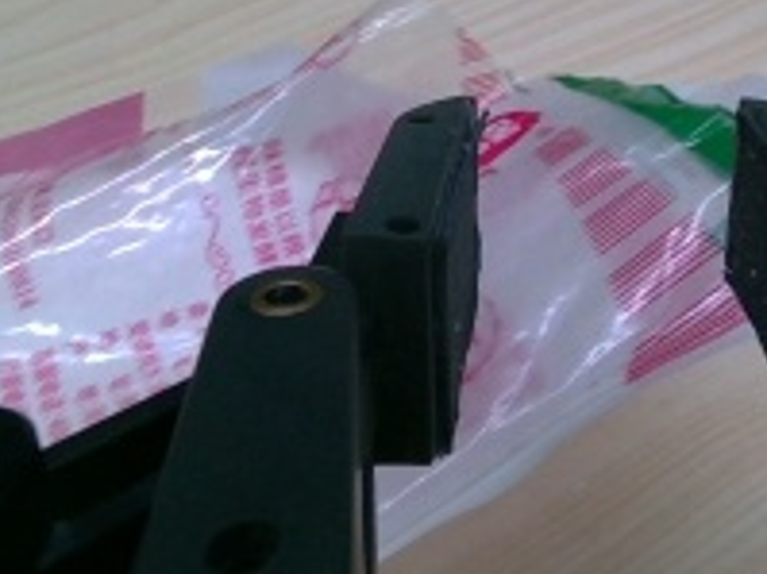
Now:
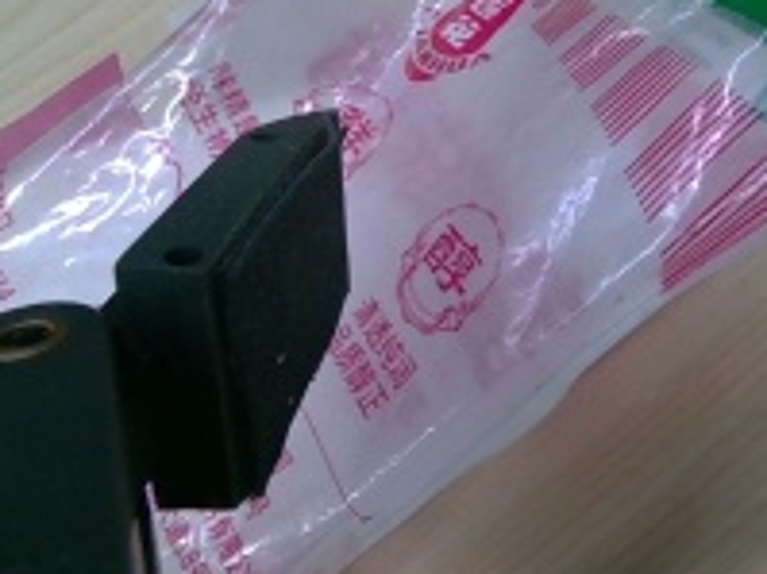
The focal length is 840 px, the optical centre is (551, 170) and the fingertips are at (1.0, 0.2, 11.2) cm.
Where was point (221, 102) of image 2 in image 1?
[265, 172]
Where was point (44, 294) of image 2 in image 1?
[70, 308]
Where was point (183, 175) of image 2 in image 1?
[219, 227]
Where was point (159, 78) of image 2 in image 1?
[219, 138]
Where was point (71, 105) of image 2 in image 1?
[95, 133]
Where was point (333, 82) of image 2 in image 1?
[358, 173]
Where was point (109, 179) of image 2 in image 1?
[150, 217]
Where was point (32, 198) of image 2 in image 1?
[75, 218]
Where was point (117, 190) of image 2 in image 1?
[156, 229]
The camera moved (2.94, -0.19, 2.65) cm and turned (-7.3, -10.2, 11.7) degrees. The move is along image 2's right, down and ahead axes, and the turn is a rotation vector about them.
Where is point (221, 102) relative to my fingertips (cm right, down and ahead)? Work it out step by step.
Match in image 1: (265, 172)
Lens distortion: small
Without the rotation = (265, 172) rotated by (7.3, 10.2, -11.7) degrees = (418, 108)
Parallax in x = 418 − 221 = 197 px
Pixels from centre = 418 − 551 = -133 px
Depth = (focal length × move right − pixels from centre × move ahead) / parallax = (840 × 2.94 − (-133) × 2.65) / 197 = (2469.6 − (-352.45)) / 197 = 2822.05 / 197 = 14.3 cm
Right of the camera = (x − centre x) × depth / focal length = (221 − 551) × 14.3 / 840 = -5.6 cm
Down from the camera = (y − centre y) × depth / focal length = (102 − 170) × 14.3 / 840 = -1.2 cm
From the fingertips = (right, down, depth) − fingertips = (-5.6, -1.2, 14.3) − (1.0, 0.2, 11.2) = (-6.6, -1.4, 3.1) cm
Between the fingers? no
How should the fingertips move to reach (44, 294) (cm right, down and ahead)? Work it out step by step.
Match in image 1: (70, 308)
Lens distortion: small
Without the rotation = (70, 308) rotated by (7.3, 10.2, -11.7) degrees = (281, 265)
Parallax in x = 281 − 44 = 237 px
Pixels from centre = 281 − 551 = -270 px
Depth = (focal length × move right − pixels from centre × move ahead) / parallax = (840 × 2.94 − (-270) × 2.65) / 237 = (2469.6 − (-715.5)) / 237 = 3185.1 / 237 = 13.4 cm
Right of the camera = (x − centre x) × depth / focal length = (44 − 551) × 13.4 / 840 = -8.1 cm
Down from the camera = (y − centre y) × depth / focal length = (294 − 170) × 13.4 / 840 = 2.0 cm
From the fingertips = (right, down, depth) − fingertips = (-8.1, 2.0, 13.4) − (1.0, 0.2, 11.2) = (-9.1, 1.8, 2.2) cm
Between the fingers? no
